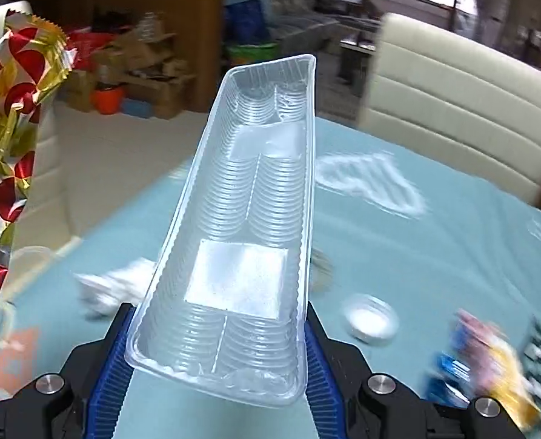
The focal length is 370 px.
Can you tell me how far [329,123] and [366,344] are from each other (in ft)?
1.346

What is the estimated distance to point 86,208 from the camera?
4.858 ft

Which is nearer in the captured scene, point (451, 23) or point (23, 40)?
point (23, 40)

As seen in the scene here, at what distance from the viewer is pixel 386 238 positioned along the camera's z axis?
15.24 inches

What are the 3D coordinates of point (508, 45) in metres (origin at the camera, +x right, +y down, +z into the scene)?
(3.187, -2.214, 3.748)

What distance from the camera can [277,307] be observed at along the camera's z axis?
130 mm

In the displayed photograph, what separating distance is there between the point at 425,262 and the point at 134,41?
214.8cm

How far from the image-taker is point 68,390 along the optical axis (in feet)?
0.223

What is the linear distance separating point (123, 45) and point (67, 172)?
90.1 centimetres

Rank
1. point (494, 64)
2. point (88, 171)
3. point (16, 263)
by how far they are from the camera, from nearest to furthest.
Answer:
point (16, 263) → point (494, 64) → point (88, 171)

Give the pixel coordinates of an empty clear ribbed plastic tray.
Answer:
[241,224]

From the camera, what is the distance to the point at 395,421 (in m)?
0.067

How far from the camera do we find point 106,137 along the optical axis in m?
1.958

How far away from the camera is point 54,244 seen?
681mm

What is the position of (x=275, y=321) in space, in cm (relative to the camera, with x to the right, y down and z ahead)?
(0.2, 3.5, 12.6)

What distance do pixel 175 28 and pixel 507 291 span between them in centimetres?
225.9

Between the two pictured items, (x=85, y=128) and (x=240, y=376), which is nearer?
(x=240, y=376)

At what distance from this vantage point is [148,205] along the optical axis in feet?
1.223
